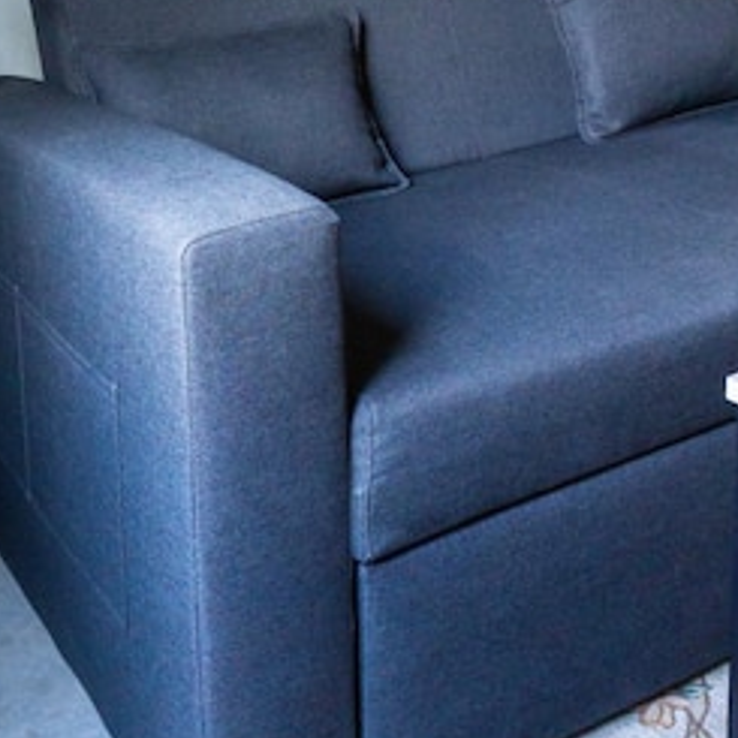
Prompt: Which lies at a shorter distance from the camera: the sofa base or the gray throw pillow at (263, 100)?
(a) the sofa base
(b) the gray throw pillow
Response: a

Prompt: I need the actual distance from the gray throw pillow at (263, 100) to the sofa armrest at (161, 453), not the on-screen one.
(a) 1.3m
(b) 0.8m
Response: b

Prompt: How far from the camera would you say the sofa armrest at (161, 453) is?
(a) 1.9m
(b) 1.1m
Response: a

